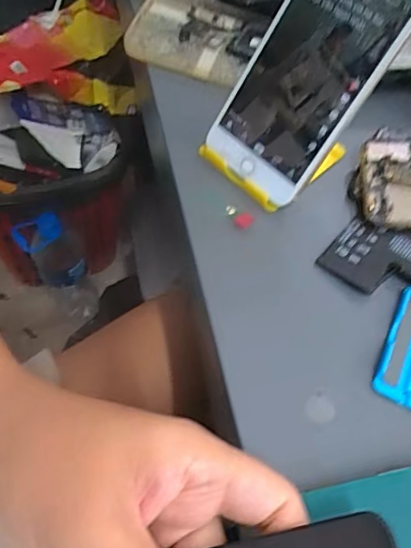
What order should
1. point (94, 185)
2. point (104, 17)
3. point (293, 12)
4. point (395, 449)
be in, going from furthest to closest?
1. point (104, 17)
2. point (94, 185)
3. point (293, 12)
4. point (395, 449)

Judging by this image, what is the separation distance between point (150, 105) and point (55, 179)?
210 millimetres

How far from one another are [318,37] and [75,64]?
0.642 meters

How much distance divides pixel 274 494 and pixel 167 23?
354 millimetres

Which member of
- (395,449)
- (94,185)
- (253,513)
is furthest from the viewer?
(94,185)

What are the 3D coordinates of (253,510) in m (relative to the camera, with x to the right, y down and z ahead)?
(0.020, 0.095, 0.211)

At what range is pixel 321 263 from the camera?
12.17 inches

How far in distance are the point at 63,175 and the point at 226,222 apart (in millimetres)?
543

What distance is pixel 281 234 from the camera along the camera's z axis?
0.321 metres

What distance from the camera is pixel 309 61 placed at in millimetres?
291

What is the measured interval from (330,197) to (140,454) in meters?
0.209

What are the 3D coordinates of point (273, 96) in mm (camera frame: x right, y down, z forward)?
(42, -109, 308)

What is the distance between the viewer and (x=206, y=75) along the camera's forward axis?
38.3 centimetres

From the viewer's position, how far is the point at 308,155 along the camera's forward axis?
0.305m

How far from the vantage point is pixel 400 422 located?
0.266m

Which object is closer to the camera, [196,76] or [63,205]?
[196,76]

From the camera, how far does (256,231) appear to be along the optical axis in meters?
0.319

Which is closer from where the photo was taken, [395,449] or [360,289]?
[395,449]

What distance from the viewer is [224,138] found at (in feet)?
1.086

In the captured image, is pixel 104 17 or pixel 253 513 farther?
pixel 104 17

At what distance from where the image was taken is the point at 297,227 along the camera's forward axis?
1.062ft

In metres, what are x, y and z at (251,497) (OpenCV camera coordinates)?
(0.019, 0.089, 0.210)

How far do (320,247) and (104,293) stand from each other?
2.615ft
